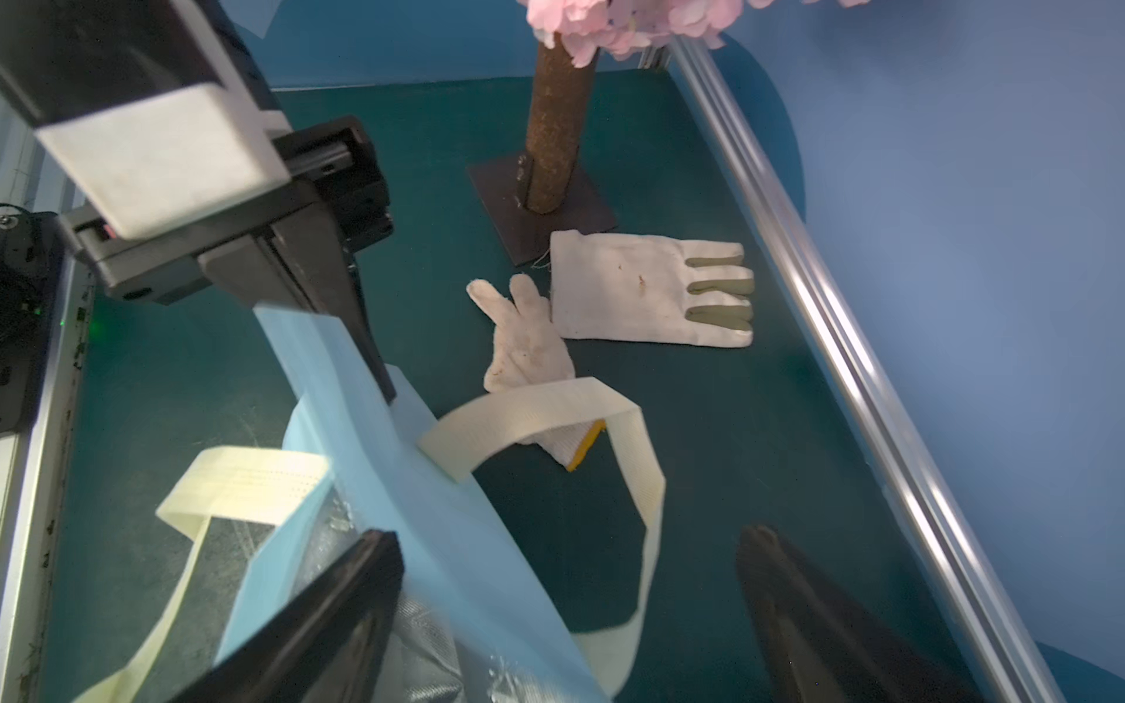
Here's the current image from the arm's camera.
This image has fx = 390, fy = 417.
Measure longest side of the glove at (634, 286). Around 0.245 m.
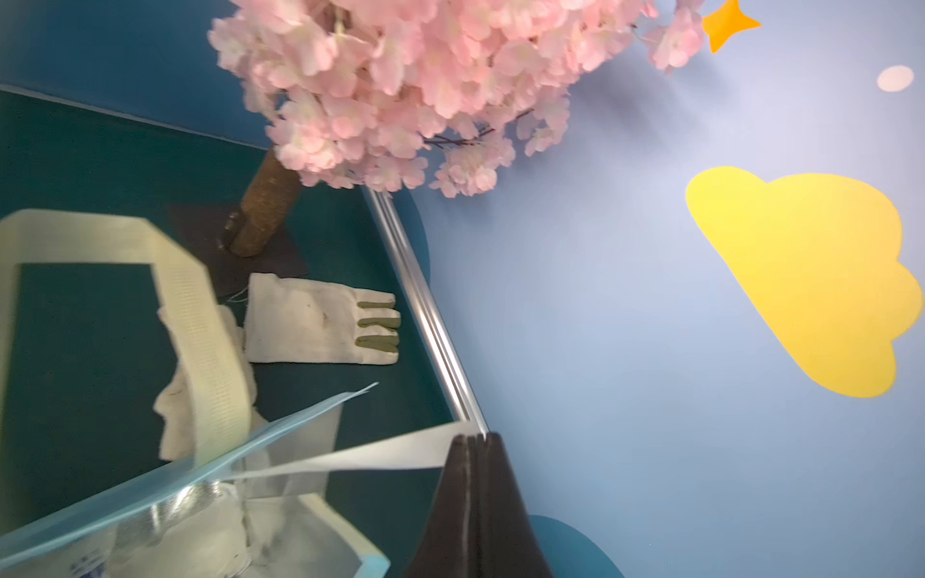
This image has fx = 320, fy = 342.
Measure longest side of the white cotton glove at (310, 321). Around 0.252 m.
